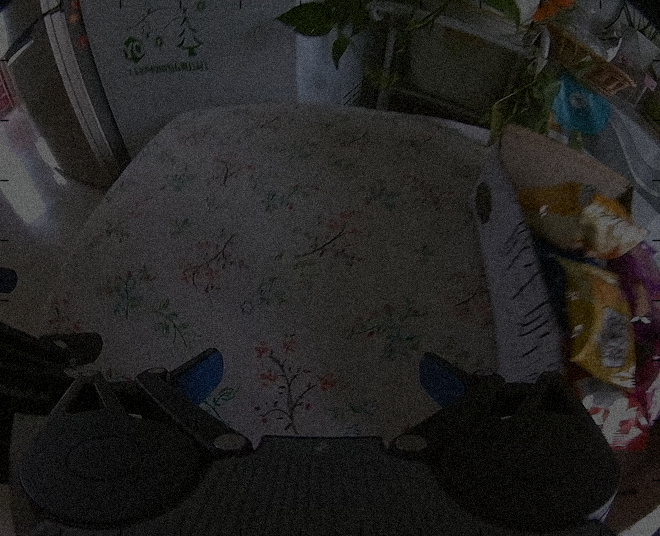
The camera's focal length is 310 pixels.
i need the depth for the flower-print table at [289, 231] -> 233mm.
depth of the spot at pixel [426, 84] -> 505mm.
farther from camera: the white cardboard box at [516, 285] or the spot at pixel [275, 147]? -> The spot at pixel [275, 147].
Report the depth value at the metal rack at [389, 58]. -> 460mm.
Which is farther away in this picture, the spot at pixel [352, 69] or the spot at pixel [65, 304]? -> The spot at pixel [352, 69].
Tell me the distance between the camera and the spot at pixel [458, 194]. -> 270mm.
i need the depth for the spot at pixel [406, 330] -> 192mm.
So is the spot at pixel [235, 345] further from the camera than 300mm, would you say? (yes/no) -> No.
